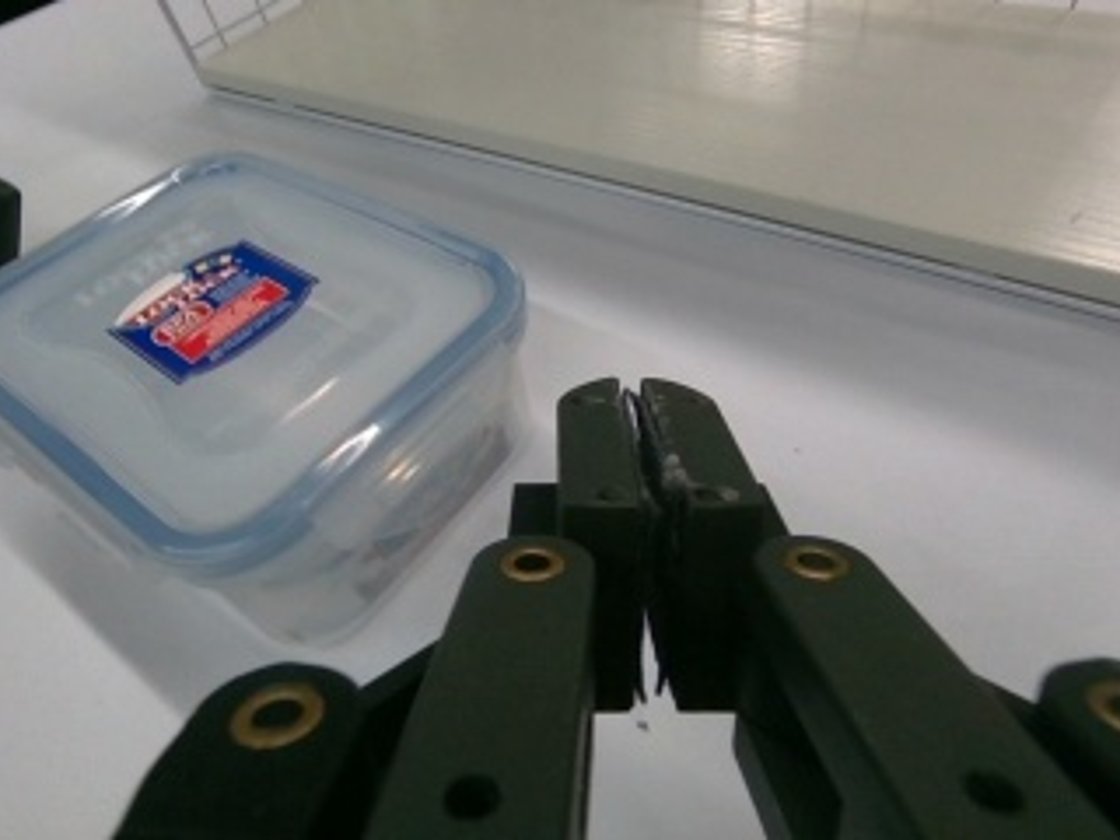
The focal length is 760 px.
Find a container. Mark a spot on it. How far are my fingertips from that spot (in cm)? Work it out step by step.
Where the fingertips would meet: pixel (646, 478), depth: about 11.2 cm
Container: pixel (243, 369), depth: about 14.6 cm
Ahead = object depth - fingertip depth = 14.6 - 11.2 = 3.4 cm
Right of the fingertips: about -7.5 cm
Down from the fingertips: about -1.8 cm
Straight-line distance = sqrt(ahead^2 + right^2 + down^2) = sqrt(3.4^2 + (-7.5)^2 + (-1.8)^2) = 8.4 cm
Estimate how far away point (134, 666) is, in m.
0.17
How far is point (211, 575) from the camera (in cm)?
12.3
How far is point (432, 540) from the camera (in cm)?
17.9
